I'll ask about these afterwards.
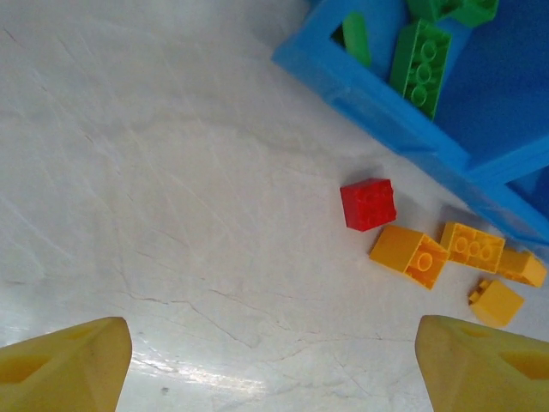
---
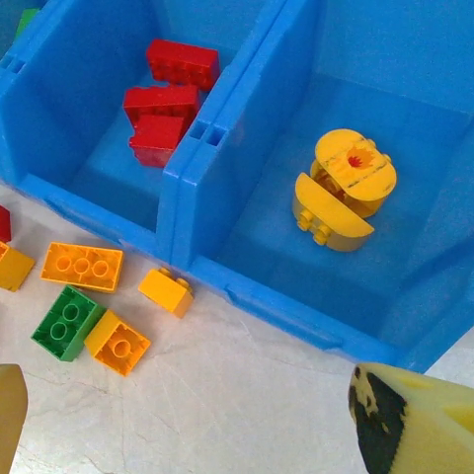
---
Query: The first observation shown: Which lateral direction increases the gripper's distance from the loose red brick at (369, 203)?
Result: left
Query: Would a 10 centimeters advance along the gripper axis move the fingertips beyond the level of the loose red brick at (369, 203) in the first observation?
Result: no
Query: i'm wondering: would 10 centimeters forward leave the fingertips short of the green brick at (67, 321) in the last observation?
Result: yes
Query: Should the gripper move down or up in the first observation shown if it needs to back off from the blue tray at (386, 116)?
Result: down
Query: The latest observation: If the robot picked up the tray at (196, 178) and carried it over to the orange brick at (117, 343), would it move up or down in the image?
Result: down
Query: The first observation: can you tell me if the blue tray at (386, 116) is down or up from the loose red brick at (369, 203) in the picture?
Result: up
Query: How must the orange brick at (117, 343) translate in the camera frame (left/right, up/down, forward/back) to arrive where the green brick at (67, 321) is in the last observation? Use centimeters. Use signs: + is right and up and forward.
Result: (-4.1, 1.1, 2.1)
